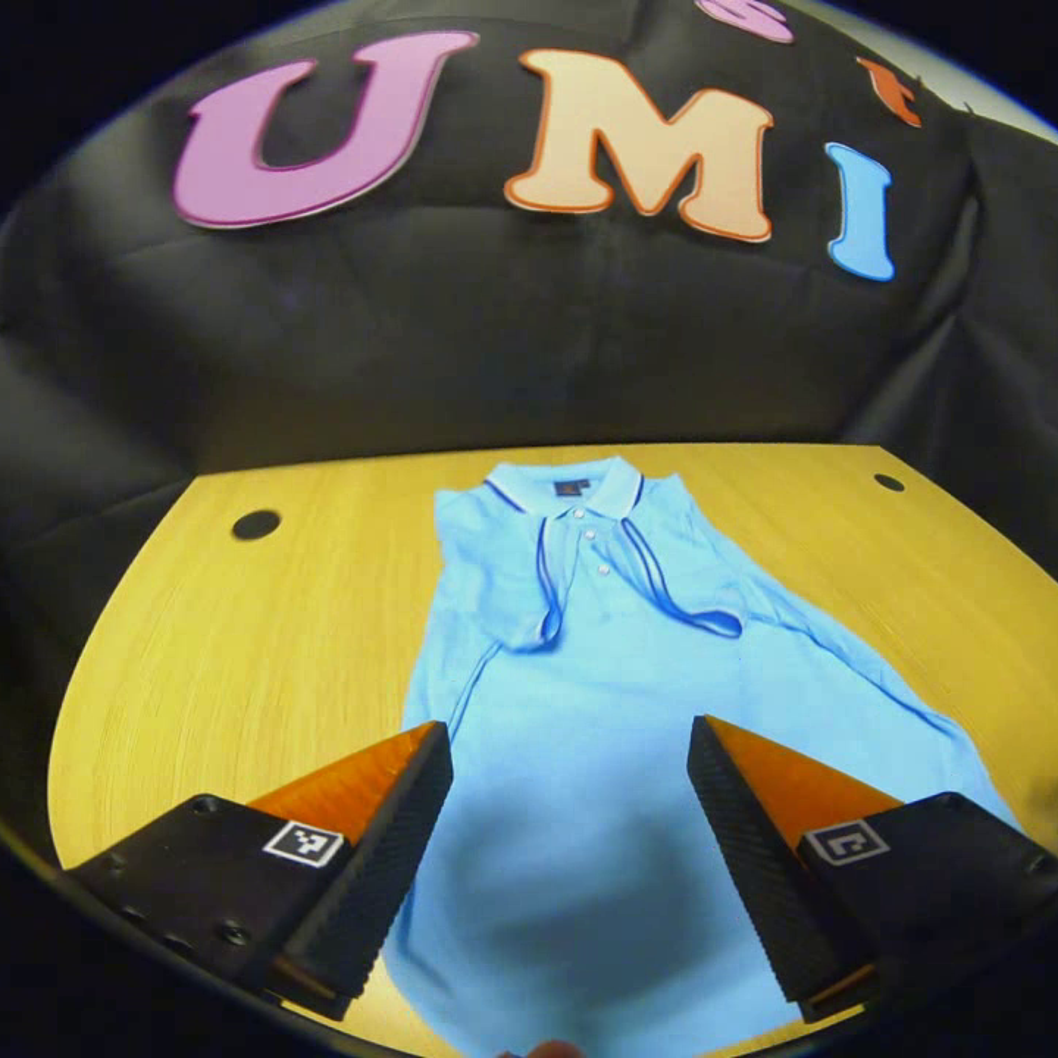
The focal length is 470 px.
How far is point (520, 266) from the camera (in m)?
0.401
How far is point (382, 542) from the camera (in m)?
0.367
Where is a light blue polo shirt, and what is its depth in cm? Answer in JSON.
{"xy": [616, 629], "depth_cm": 30.5}
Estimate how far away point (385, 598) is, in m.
0.315
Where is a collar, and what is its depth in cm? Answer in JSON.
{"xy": [525, 482], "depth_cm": 44.0}
